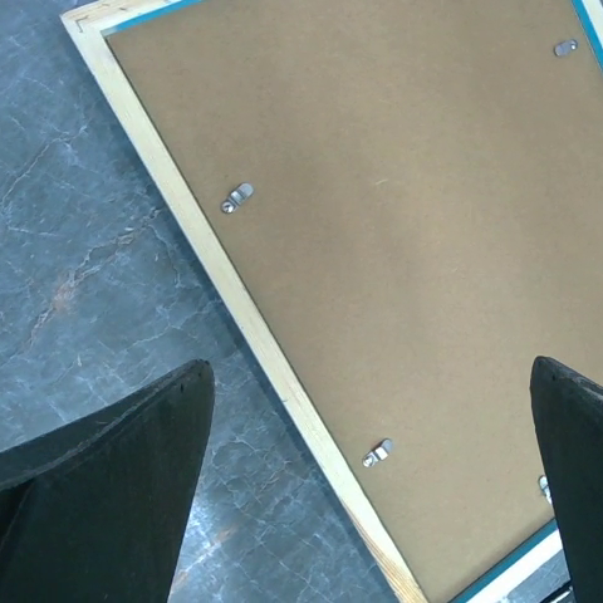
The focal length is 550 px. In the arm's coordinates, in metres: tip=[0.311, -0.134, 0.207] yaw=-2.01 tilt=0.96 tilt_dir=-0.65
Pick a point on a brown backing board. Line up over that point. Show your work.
Brown backing board: pixel (445, 229)
Spot straight below the gripper: (283, 349)
Offset right in the image ≈ 0.106 m
Offset up in the image ≈ 0.078 m
Image right, in the arm's axes = (cos(yaw), sin(yaw)) = (cos(-2.01), sin(-2.01)) = (-0.425, -0.905)
Image up, in the arm's axes = (-sin(yaw), cos(yaw)) = (0.905, -0.425)
Move = offset right * image right + offset up * image up = 0.106 * (-0.425, -0.905) + 0.078 * (0.905, -0.425) = (0.026, -0.129) m
Goal = tip + move = (0.311, -0.134) + (0.026, -0.129) = (0.337, -0.263) m
Length of the move = sqrt(0.026^2 + (-0.129)^2) = 0.132 m
Lined up to begin with (within 0.02 m)? 0.132 >= 0.02, so no
